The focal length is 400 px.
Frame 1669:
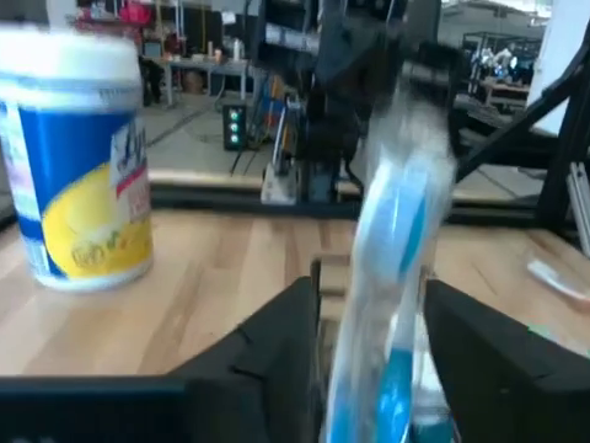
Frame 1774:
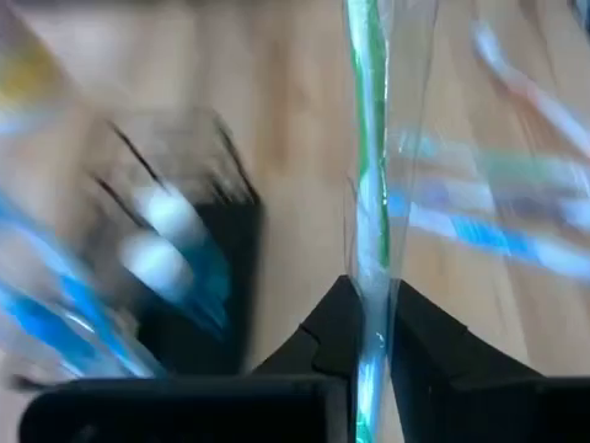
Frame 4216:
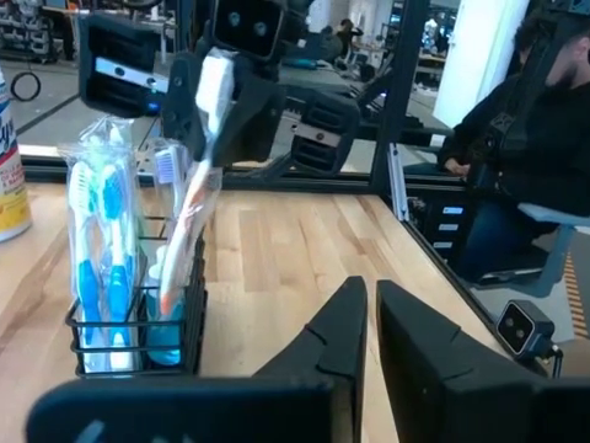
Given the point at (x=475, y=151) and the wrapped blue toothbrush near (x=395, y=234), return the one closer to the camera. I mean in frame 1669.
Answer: The wrapped blue toothbrush near (x=395, y=234), I think.
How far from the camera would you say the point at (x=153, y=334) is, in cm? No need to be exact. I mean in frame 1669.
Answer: Its depth is about 33 centimeters.
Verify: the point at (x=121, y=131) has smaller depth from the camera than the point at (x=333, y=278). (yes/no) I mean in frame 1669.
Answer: yes
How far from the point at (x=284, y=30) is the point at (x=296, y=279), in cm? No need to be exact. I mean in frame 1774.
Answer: I get 29 centimeters.
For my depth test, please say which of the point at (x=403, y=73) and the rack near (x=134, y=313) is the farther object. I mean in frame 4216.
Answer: The more distant is the point at (x=403, y=73).
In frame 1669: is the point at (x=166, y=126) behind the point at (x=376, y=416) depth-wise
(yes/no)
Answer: yes
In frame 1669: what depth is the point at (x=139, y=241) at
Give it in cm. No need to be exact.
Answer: I'd estimate 40 centimeters.
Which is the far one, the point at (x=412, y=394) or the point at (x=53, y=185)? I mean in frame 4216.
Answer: Farther: the point at (x=53, y=185)
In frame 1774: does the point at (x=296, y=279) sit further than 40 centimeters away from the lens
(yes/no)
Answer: no
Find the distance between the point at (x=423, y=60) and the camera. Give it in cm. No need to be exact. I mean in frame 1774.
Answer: Around 38 centimeters.
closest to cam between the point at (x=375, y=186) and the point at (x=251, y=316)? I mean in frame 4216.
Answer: The point at (x=251, y=316) is nearer.
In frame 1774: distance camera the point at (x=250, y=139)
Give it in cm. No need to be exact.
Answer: Roughly 36 centimeters from the viewpoint.
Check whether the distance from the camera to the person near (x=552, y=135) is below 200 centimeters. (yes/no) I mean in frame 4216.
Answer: yes
